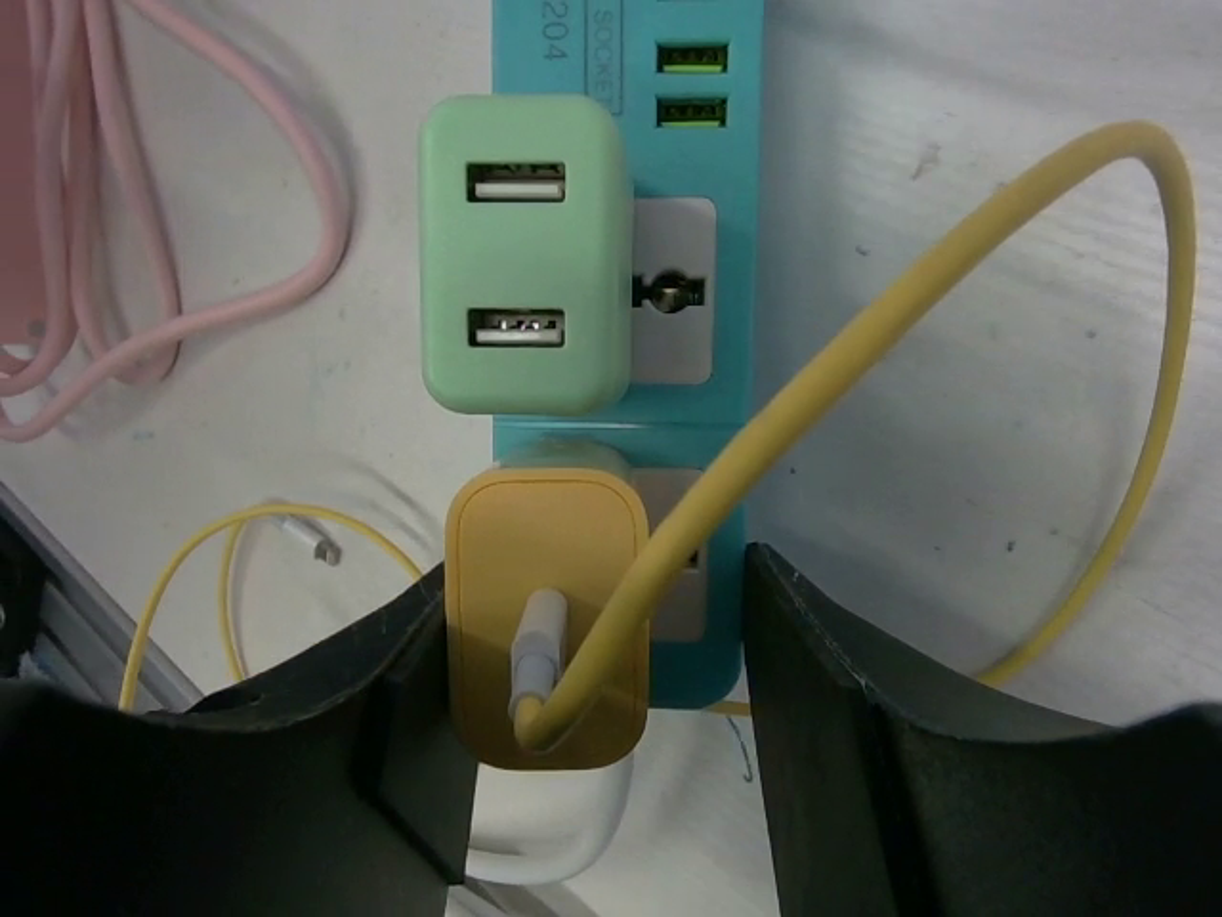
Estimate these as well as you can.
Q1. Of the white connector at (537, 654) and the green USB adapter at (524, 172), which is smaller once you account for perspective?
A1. the white connector

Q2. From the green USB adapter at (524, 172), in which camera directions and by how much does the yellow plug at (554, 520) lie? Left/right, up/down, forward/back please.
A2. 0.4 centimetres right / 4.6 centimetres down / 0.4 centimetres forward

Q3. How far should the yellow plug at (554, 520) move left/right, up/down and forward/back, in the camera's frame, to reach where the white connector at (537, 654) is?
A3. 0.2 centimetres left / 1.7 centimetres down / 0.7 centimetres back

